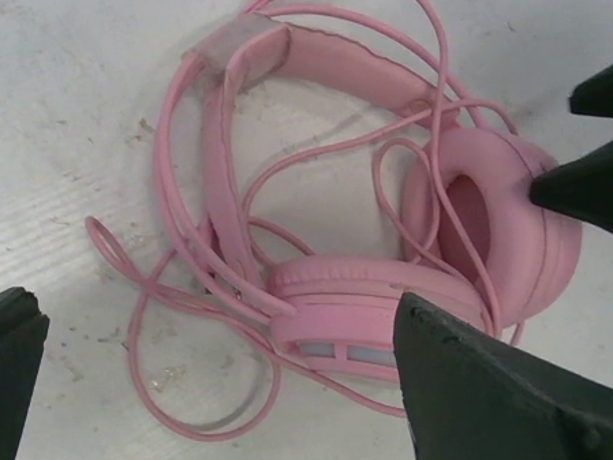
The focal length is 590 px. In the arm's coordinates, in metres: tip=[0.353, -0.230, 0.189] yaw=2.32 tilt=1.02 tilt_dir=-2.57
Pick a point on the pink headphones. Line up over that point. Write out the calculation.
Pink headphones: pixel (490, 247)
Where the gripper would land: (138, 299)
Error right in the picture ~ 0.158 m
Error up in the picture ~ 0.026 m
Picture right, in the arm's axes = (cos(yaw), sin(yaw)) = (cos(2.32), sin(2.32)) = (-0.681, 0.732)
Picture up, in the arm's axes = (-sin(yaw), cos(yaw)) = (-0.732, -0.681)
Move = error right * picture right + error up * picture up = 0.158 * (-0.681, 0.732) + 0.026 * (-0.732, -0.681) = (-0.127, 0.098) m
New position = tip + move = (0.353, -0.230) + (-0.127, 0.098) = (0.226, -0.132) m
Distance to move = sqrt((-0.127)**2 + 0.098**2) = 0.160 m
Already lined up (within 0.02 m)? 0.160 >= 0.02, so no
